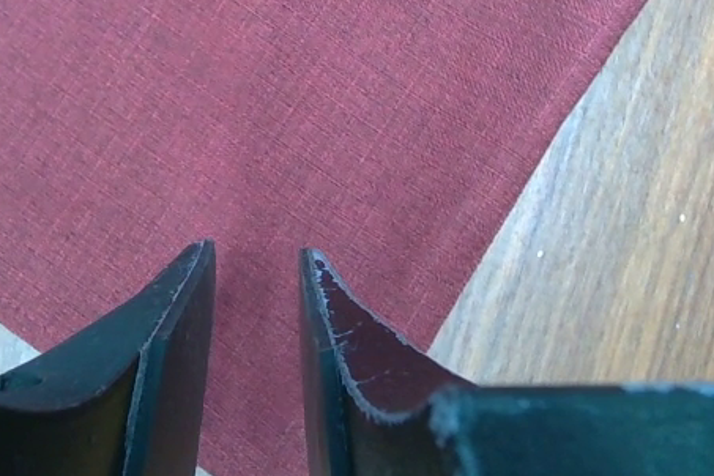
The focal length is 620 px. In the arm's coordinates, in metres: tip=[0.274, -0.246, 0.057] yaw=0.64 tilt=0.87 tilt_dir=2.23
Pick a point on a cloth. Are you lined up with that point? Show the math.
Cloth: pixel (101, 21)
Where the gripper would land if it went straight down: (263, 242)
Offset right in the picture ≈ -0.050 m
Offset up in the picture ≈ 0.068 m
Picture right, in the arm's axes = (cos(yaw), sin(yaw)) = (cos(0.64), sin(0.64)) = (0.802, 0.597)
Picture up, in the arm's axes = (-sin(yaw), cos(yaw)) = (-0.597, 0.802)
Move = offset right × picture right + offset up × picture up = -0.050 × (0.802, 0.597) + 0.068 × (-0.597, 0.802) = (-0.081, 0.025) m
New position = tip + move = (0.274, -0.246) + (-0.081, 0.025) = (0.193, -0.221) m
Length of the move = √((-0.081)² + 0.025²) = 0.085 m
Lined up (within 0.02 m)? 0.085 ≥ 0.02, so no
